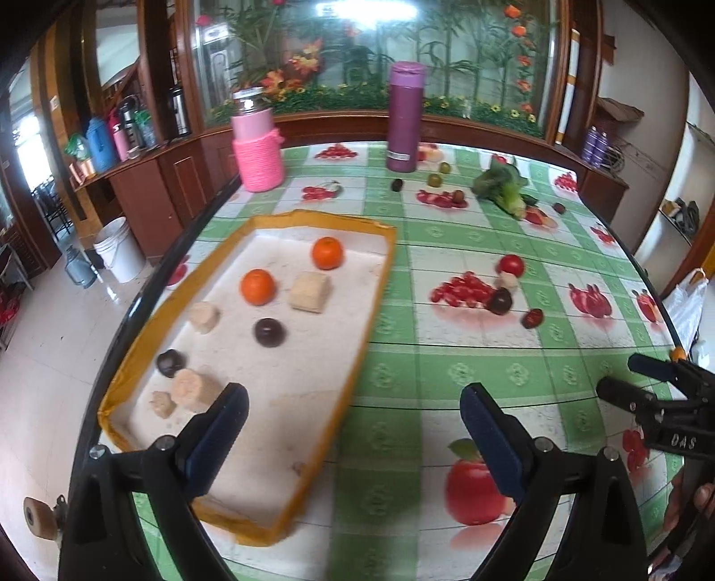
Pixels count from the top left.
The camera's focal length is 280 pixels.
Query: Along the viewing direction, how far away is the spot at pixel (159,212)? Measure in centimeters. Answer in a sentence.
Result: The camera is separated from the spot at pixel (159,212) by 117.0 centimeters.
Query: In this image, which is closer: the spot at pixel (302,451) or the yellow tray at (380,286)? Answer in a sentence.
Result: For the spot at pixel (302,451) versus the yellow tray at (380,286), closer to the camera is the spot at pixel (302,451).
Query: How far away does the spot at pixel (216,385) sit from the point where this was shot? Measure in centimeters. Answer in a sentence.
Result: The z-distance from the camera to the spot at pixel (216,385) is 20.7 centimeters.
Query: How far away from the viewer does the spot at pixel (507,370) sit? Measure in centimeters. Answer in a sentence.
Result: Seen from the camera, the spot at pixel (507,370) lies at a depth of 21.5 centimeters.
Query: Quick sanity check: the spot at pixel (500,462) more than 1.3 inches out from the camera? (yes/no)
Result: Yes.
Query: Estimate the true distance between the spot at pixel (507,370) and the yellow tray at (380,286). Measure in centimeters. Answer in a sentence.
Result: distance from the spot at pixel (507,370) to the yellow tray at (380,286) is roughly 13.9 centimeters
